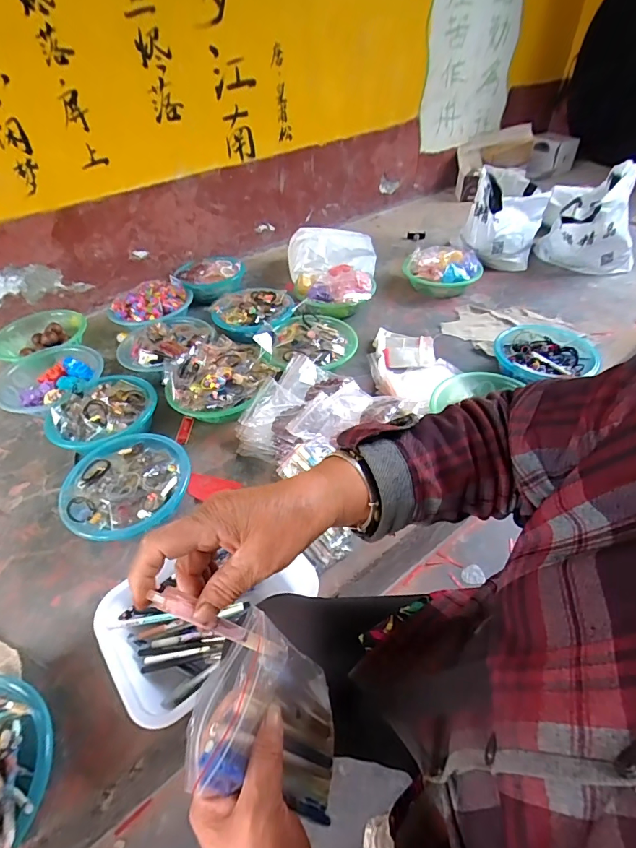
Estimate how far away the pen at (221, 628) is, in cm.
29.3
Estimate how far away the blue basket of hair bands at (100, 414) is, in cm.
91.3
